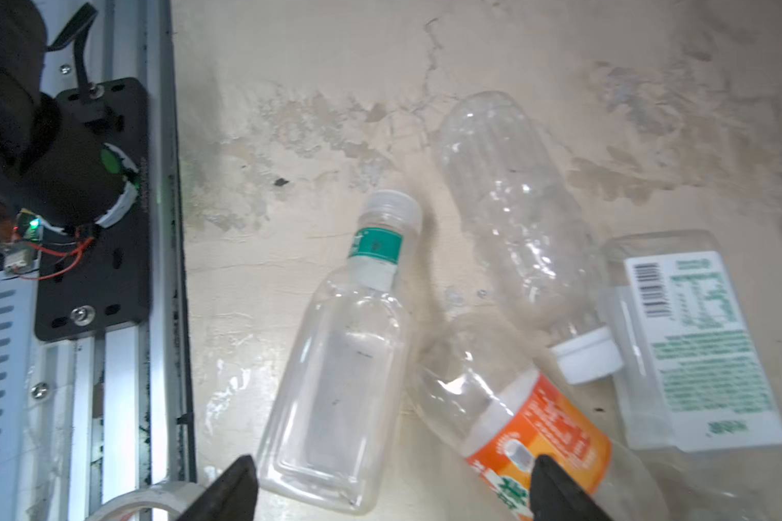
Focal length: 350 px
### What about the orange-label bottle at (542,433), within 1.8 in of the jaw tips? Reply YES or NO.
NO

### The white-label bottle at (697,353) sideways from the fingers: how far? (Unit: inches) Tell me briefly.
I'd say 6 in to the right.

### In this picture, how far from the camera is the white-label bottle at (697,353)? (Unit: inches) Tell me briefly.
Roughly 7 in.

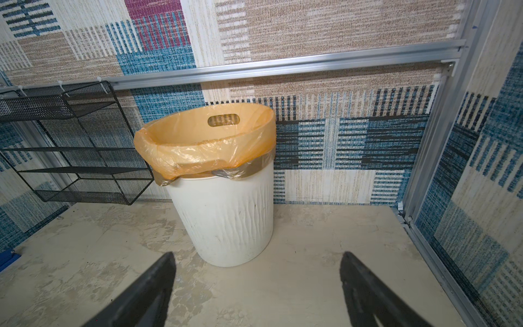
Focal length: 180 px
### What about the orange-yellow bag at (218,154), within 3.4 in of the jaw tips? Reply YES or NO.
NO

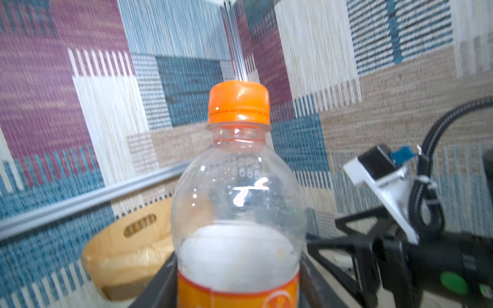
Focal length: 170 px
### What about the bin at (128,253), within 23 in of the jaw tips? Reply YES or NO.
YES

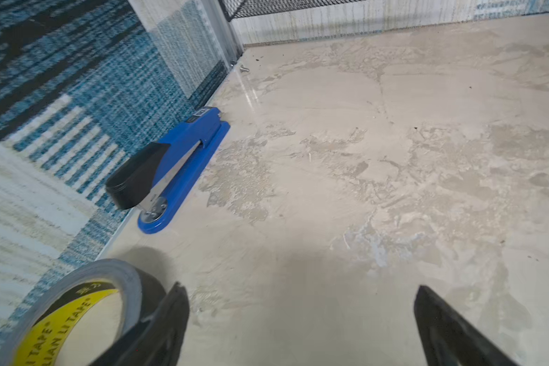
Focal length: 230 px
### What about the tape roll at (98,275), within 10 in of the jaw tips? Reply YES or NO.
YES

